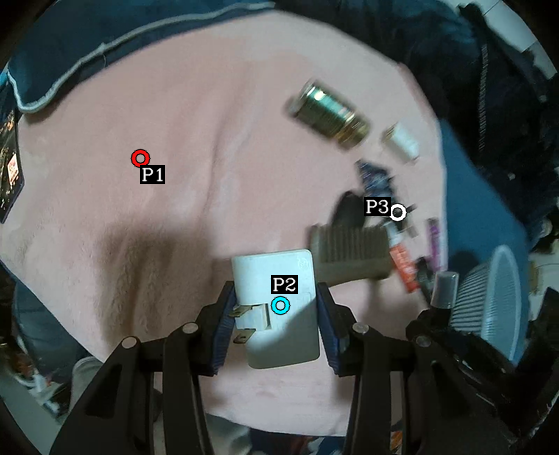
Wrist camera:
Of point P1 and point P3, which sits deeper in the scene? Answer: Point P3.
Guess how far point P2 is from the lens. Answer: Around 0.102 meters.
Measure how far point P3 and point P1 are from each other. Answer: Around 0.261 meters.
